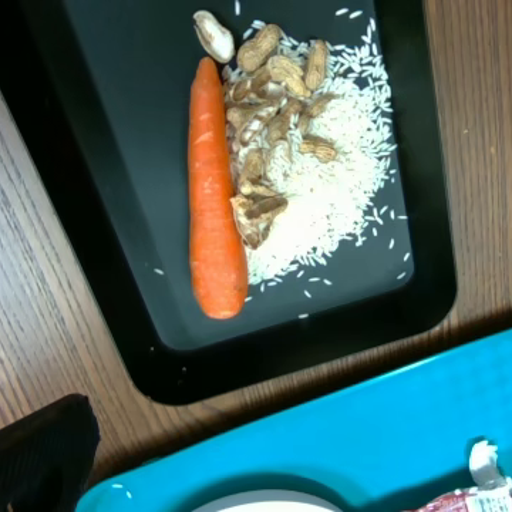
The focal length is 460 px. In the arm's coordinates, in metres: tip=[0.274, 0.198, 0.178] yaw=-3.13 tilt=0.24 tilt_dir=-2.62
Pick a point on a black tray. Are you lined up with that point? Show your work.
Black tray: at (93, 59)
Where the gripper would land: (253, 224)
Error right in the picture ≈ -0.073 m
Error up in the picture ≈ 0.079 m
Picture right, in the arm's axes = (cos(yaw), sin(yaw)) = (cos(-3.13), sin(-3.13)) = (-1.000, -0.012)
Picture up, in the arm's axes = (-sin(yaw), cos(yaw)) = (0.012, -1.000)
Move = error right · picture right + error up · picture up = -0.073 · (-1.000, -0.012) + 0.079 · (0.012, -1.000) = (0.074, -0.078) m
Target = tip + move = (0.274, 0.198) + (0.074, -0.078) = (0.348, 0.120) m
Length of the move = √(0.074² + (-0.078)²) = 0.108 m
Lined up (within 0.02 m)? 0.108 ≥ 0.02, so no
